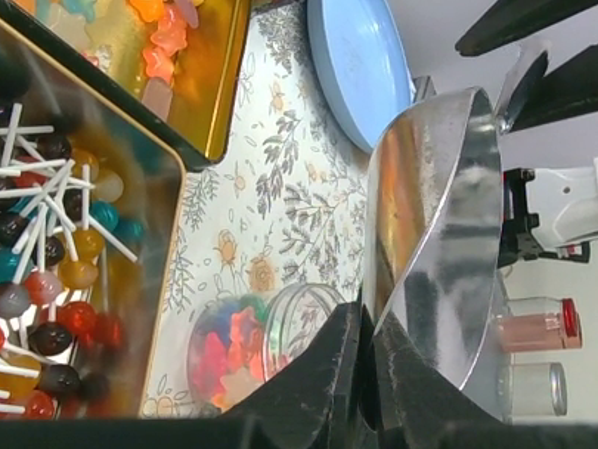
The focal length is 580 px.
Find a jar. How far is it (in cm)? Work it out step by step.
Pixel: (245, 338)
Endpoints: (189, 382), (309, 283)
Span in the image = sqrt((309 - 189)^2 + (382 - 283)^2) = 156 px
Real span: about 8.2 cm
Depth = focal length * real span / span in the image = 580 * 8.2 / 156 = 30.5 cm
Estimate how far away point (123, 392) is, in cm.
22.1
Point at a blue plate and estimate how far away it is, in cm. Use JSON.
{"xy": [358, 50], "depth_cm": 57.7}
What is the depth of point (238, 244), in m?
0.36
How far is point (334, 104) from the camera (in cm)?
48.7
